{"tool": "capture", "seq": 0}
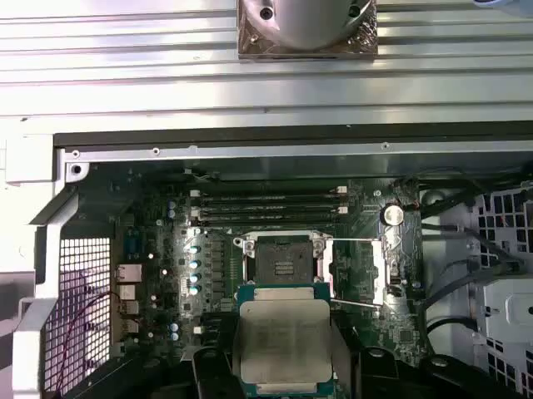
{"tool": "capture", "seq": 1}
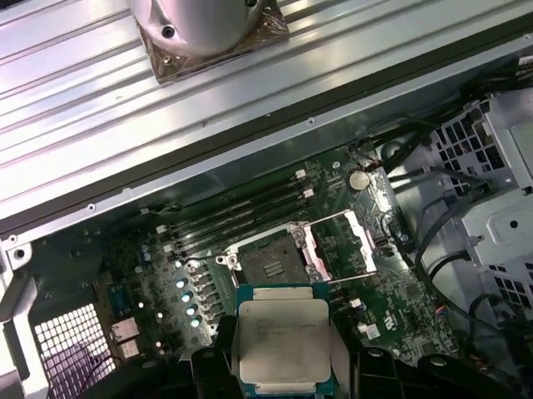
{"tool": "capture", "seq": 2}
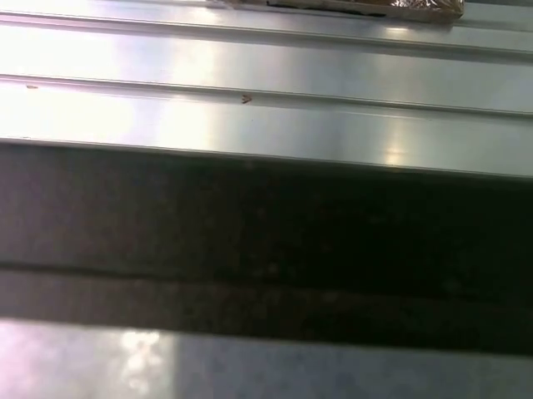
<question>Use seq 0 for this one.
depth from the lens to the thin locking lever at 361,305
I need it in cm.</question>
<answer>33.3 cm</answer>
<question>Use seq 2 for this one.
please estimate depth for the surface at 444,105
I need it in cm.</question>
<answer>20.1 cm</answer>
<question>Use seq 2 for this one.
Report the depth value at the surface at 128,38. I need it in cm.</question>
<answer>20.6 cm</answer>
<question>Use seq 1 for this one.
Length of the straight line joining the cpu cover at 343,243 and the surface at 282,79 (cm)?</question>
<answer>19.4 cm</answer>
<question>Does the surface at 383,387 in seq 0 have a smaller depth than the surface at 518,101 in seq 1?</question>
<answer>yes</answer>
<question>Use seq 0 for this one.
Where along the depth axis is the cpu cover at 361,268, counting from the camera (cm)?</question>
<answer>33.8 cm</answer>
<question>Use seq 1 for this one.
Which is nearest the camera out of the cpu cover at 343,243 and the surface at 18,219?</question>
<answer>the surface at 18,219</answer>
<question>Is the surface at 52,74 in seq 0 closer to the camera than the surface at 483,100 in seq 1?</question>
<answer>no</answer>
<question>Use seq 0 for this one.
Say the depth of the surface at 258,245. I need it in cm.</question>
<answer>33.9 cm</answer>
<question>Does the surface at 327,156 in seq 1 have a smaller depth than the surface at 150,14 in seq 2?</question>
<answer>no</answer>
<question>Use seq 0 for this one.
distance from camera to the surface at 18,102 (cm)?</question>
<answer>37.6 cm</answer>
